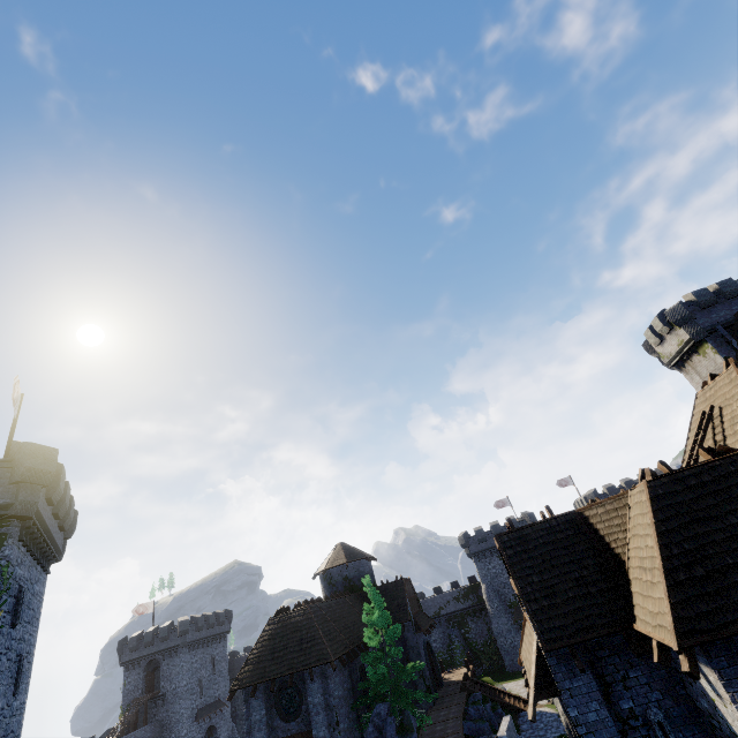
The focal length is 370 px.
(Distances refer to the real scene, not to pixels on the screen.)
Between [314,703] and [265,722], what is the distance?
3247mm

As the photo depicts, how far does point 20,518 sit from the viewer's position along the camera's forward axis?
16453 mm

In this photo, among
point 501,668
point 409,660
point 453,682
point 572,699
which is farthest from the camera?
point 501,668

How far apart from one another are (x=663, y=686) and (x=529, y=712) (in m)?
3.58

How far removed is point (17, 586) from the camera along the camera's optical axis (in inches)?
665

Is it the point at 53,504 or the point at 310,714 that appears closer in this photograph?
the point at 53,504

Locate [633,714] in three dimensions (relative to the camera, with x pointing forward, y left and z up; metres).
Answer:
(9.80, -7.03, -9.18)

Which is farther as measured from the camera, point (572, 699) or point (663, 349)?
point (663, 349)

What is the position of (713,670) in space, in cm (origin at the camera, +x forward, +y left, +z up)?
(774, -722, -633)

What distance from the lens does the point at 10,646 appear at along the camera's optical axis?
16.4m

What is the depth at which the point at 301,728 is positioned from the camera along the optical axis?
70.9 ft

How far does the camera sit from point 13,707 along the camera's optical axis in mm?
17250

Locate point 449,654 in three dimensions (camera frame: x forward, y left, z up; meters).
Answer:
(53.56, -11.63, -41.43)

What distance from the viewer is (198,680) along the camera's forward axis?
168ft

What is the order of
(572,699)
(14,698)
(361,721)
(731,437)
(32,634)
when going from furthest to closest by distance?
(361,721), (32,634), (14,698), (731,437), (572,699)

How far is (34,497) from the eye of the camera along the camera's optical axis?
55.3ft

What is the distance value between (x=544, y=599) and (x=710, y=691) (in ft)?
12.9

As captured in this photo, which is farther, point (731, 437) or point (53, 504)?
point (53, 504)

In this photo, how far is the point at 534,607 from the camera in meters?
11.4

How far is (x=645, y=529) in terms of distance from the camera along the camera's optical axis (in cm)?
1026

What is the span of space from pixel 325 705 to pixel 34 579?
17.6 metres

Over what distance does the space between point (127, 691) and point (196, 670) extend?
9298 millimetres

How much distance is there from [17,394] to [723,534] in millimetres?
28955
